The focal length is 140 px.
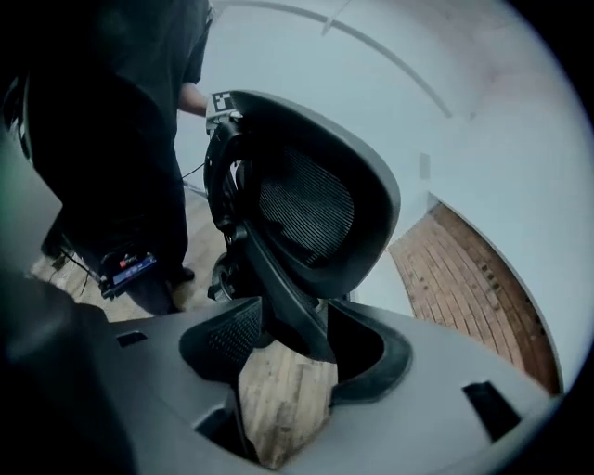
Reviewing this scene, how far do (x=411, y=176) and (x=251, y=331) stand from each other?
5.245ft

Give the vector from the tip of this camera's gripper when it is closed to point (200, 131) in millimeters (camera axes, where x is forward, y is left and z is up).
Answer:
(1075, 1025, 1172)

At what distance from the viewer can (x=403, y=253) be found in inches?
43.11

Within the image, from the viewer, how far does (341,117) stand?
0.924 meters

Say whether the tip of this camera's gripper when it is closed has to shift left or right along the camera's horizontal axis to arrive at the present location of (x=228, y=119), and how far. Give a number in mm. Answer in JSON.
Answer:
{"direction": "left", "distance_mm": 154}

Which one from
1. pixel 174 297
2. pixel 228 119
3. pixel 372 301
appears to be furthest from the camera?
pixel 174 297

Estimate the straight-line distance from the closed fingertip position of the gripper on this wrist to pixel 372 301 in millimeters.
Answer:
738

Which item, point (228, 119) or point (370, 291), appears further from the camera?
point (370, 291)

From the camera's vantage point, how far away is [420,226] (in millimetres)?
1034

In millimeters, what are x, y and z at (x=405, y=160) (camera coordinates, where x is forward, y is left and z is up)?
(991, -999, 644)

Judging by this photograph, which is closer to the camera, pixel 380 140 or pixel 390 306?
pixel 390 306

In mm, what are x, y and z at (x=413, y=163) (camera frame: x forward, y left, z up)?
(979, -1090, 628)

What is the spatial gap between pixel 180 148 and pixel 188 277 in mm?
1570

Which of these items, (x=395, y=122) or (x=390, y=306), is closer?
(x=390, y=306)

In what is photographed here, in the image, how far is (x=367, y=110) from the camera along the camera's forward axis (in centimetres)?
85.0

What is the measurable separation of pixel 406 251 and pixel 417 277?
28.5cm

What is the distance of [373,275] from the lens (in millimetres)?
808

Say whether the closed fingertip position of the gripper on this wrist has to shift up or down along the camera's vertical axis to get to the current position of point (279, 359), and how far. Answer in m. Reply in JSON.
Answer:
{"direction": "down", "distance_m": 0.889}

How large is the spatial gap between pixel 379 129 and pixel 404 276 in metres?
1.258

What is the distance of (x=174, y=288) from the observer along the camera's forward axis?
81.6 cm

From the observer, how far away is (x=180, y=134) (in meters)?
1.212

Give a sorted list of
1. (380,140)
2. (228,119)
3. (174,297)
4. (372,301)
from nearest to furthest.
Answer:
(228,119), (372,301), (174,297), (380,140)

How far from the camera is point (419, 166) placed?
0.974 m

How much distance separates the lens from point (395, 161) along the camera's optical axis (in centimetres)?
101.9

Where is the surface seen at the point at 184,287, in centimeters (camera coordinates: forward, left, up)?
(86.4, 83.4, -41.7)

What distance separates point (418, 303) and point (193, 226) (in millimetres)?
2063
